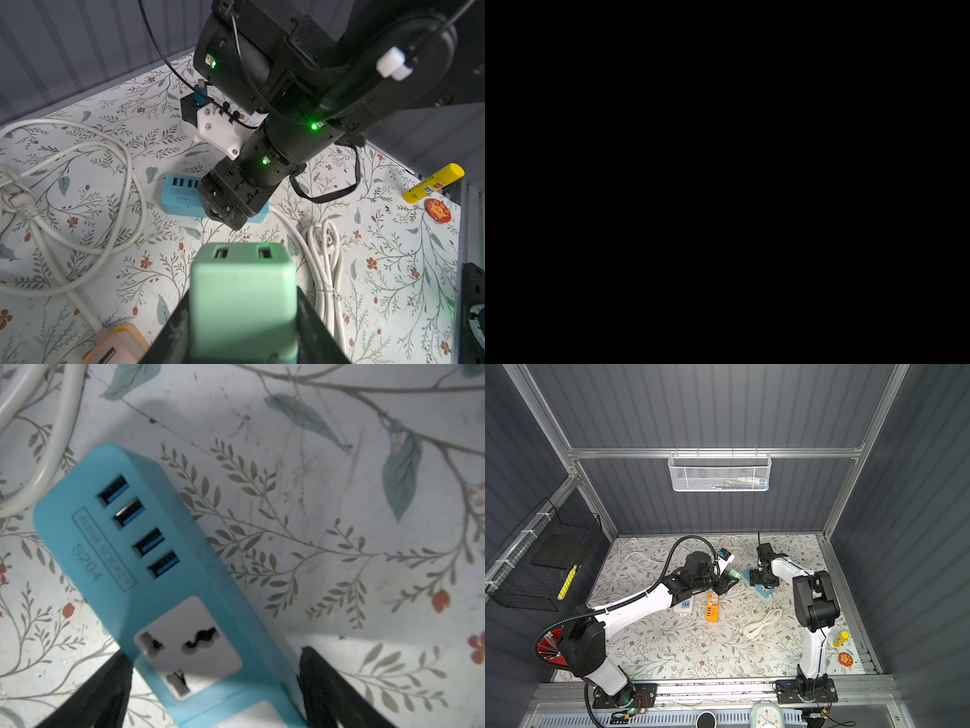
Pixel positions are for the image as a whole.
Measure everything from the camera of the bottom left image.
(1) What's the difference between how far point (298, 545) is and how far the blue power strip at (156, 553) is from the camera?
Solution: Roughly 3.5cm.
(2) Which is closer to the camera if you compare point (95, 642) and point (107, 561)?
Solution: Point (107, 561).
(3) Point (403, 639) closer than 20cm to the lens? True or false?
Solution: True.
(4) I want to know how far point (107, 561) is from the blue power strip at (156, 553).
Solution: Roughly 2.0cm.
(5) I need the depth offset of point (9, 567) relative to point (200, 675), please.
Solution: Roughly 2.6cm.
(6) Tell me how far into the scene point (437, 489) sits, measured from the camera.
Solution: Roughly 10.3cm.
